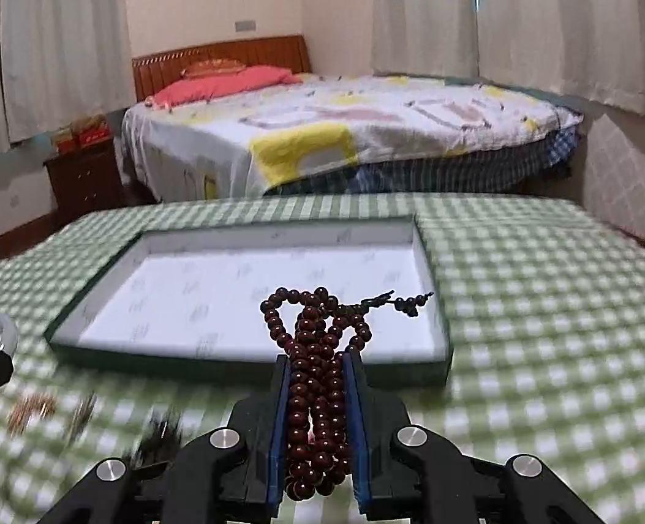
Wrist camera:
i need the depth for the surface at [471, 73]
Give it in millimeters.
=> Approx. 1609 millimeters.
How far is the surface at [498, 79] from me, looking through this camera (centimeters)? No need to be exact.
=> Approx. 148 centimeters.
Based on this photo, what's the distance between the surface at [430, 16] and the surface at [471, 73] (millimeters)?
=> Approx. 383 millimeters.
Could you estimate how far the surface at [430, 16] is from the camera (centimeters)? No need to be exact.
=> Approx. 160 centimeters.
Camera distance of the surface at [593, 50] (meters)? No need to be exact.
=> Approx. 1.03 meters.
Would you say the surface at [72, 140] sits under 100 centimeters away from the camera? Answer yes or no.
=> No.
